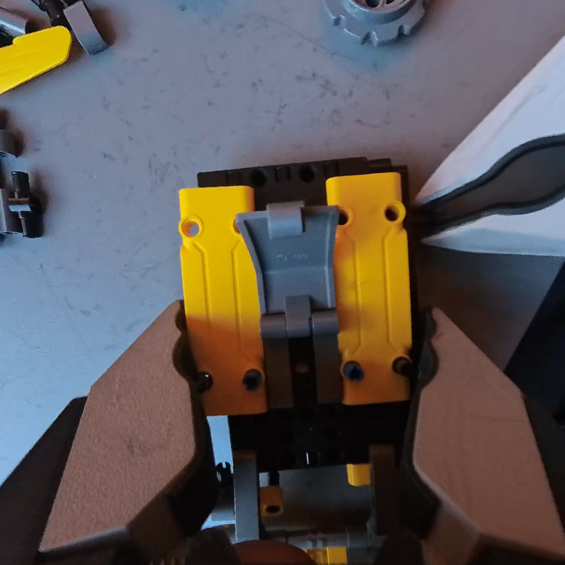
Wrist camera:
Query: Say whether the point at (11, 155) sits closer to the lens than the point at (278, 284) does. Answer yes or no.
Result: No
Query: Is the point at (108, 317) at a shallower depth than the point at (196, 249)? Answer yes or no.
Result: No
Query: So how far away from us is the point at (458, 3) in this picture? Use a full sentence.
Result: The point at (458, 3) has a depth from the camera of 0.153 meters.
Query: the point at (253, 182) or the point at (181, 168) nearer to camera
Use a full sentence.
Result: Looking at the point at (253, 182) and the point at (181, 168), what sits nearer the lens is the point at (253, 182).
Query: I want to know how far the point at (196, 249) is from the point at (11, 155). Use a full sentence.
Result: The point at (196, 249) and the point at (11, 155) are 0.093 meters apart.
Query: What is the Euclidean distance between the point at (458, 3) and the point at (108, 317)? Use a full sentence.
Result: The point at (108, 317) lies at a distance from the point at (458, 3) of about 0.182 meters.
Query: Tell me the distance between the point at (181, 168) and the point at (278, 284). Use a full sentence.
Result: The estimated distance from the point at (278, 284) to the point at (181, 168) is 0.071 meters.
